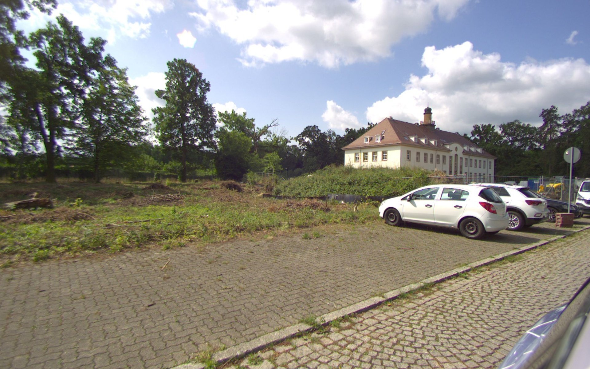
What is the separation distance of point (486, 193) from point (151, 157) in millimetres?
57632

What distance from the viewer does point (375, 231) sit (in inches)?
358

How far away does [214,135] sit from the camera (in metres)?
59.2

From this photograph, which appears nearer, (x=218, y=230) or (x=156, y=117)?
(x=218, y=230)

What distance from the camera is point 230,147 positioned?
5524 cm

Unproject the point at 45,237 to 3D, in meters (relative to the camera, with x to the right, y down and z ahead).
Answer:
(-5.03, 1.11, 6.26)

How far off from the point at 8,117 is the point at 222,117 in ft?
135

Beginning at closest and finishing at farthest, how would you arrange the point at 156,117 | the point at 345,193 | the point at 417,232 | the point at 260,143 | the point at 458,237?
the point at 458,237 < the point at 417,232 < the point at 345,193 < the point at 156,117 < the point at 260,143

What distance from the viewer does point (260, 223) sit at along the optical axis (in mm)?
8944

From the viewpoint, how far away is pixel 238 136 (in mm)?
57902

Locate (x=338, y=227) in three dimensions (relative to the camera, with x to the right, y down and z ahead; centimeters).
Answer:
(149, 140, 966)

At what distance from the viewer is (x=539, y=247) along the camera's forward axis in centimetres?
768

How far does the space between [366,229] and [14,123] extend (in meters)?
42.0

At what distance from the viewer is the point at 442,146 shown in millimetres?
74447

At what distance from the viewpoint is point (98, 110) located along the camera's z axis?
39195mm

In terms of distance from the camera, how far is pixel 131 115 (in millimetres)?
38365

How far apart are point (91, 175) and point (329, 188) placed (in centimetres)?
3896

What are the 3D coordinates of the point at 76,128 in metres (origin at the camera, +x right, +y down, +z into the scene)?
(-25.85, -6.13, 36.80)

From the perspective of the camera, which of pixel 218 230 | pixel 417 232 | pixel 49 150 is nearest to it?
pixel 218 230

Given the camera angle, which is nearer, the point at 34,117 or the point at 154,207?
the point at 154,207

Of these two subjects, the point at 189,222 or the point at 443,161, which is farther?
the point at 443,161

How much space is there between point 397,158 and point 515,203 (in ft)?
187

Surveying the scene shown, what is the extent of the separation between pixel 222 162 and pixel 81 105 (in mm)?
22749
